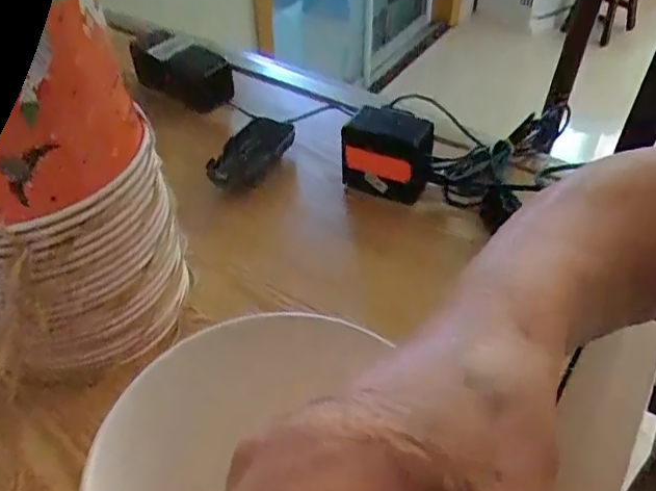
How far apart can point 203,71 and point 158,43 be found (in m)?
0.07

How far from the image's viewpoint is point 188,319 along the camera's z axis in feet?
1.62

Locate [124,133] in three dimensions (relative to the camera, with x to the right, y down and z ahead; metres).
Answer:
(-0.129, -0.071, 0.383)

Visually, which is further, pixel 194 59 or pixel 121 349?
pixel 194 59

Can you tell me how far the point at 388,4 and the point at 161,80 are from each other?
1.96 m

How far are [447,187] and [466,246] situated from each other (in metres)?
0.06

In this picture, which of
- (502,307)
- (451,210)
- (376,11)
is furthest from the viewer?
(376,11)

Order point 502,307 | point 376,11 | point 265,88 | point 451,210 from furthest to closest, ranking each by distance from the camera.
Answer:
point 376,11 > point 265,88 > point 451,210 > point 502,307

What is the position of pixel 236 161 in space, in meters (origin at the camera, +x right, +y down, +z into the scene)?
(-0.096, -0.088, 0.634)

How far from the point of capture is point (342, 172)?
24.16 inches

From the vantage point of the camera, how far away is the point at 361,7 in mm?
2419

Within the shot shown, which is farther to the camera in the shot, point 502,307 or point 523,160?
point 523,160

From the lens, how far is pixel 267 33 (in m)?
1.61

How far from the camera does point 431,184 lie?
0.58m

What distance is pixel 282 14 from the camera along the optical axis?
9.147ft

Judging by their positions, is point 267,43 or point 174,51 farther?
point 267,43

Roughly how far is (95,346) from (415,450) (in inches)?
14.05

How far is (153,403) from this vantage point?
286 mm

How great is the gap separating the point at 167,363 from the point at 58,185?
0.456ft

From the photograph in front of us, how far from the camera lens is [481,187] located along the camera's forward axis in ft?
1.89

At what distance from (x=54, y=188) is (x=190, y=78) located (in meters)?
0.41

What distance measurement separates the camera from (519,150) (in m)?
0.65

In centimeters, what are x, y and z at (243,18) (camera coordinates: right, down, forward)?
(-21.7, -58.7, 156.4)
